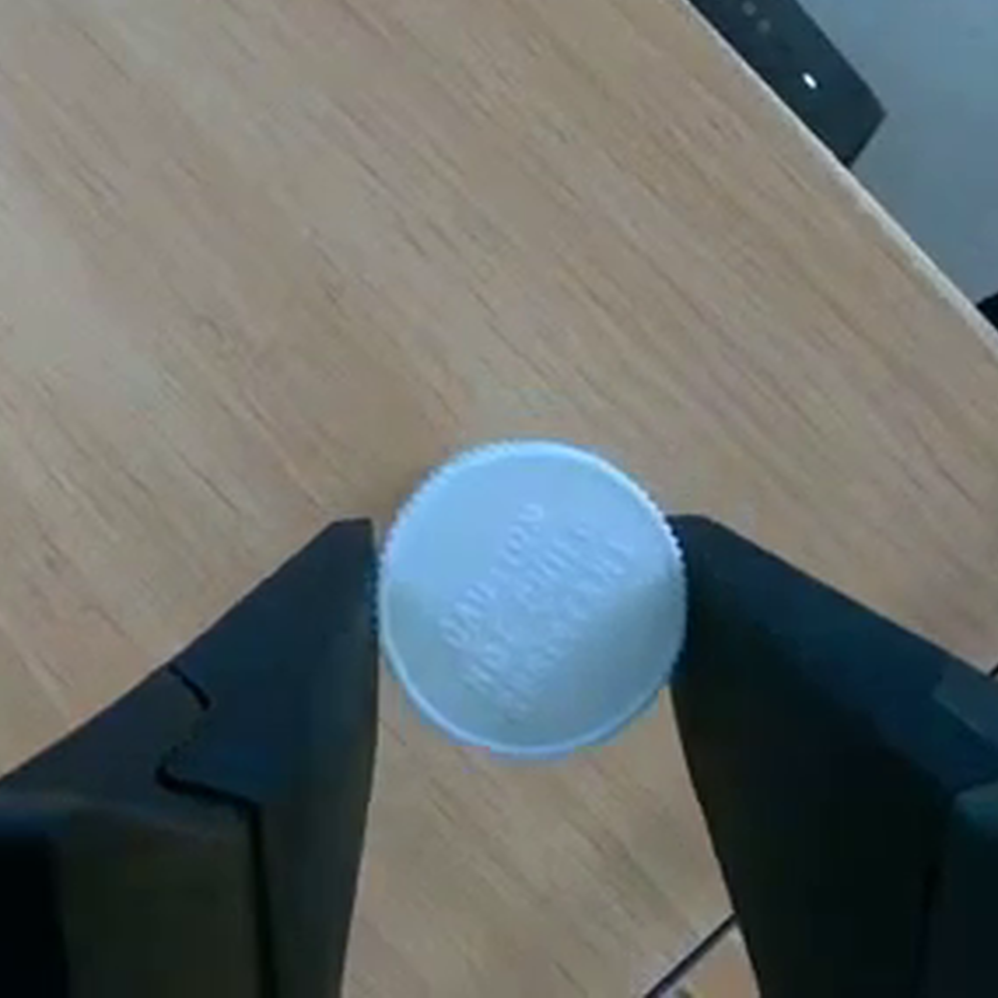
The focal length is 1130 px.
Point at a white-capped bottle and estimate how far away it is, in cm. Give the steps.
Position in the image: (530, 597)
Endpoints: (532, 442), (532, 758)
Size in the image = 758 − 442 = 316 px
Actual size ≈ 2.6 cm
Depth = focal length × actual size ÷ size in the image = 1130 × 2.6 ÷ 316 = 9.3 cm
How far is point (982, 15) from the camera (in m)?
1.101
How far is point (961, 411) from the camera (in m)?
0.160
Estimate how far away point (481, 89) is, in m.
0.157
